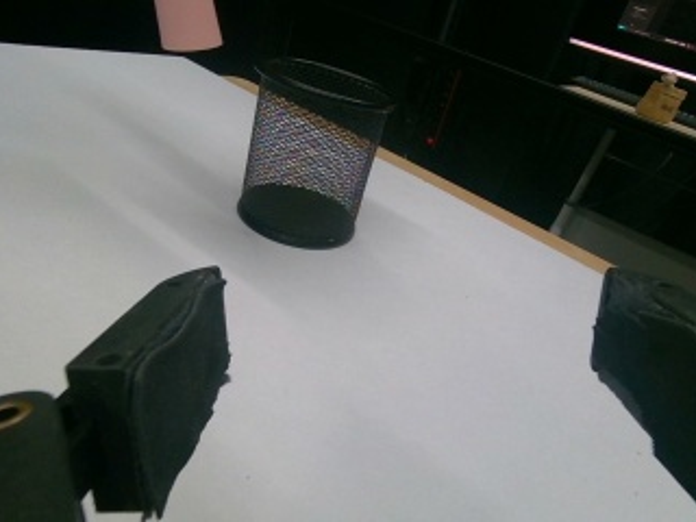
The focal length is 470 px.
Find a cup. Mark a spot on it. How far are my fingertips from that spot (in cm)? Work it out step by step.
Where the fingertips would meet: pixel (406, 288), depth ~ 11.2 cm
Cup: pixel (312, 153), depth ~ 27.5 cm
Forward = object depth - fingertip depth = 27.5 - 11.2 = 16.3 cm
Right of the fingertips ~ -4.2 cm
Down from the fingertips ~ -6.9 cm
Total distance = sqrt(forward**2 + right**2 + down**2) = sqrt(16.3**2 + (-4.2)**2 + (-6.9)**2) = 18.2 cm
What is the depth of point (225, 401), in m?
0.188
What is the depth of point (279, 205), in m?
0.293
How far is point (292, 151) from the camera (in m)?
0.275
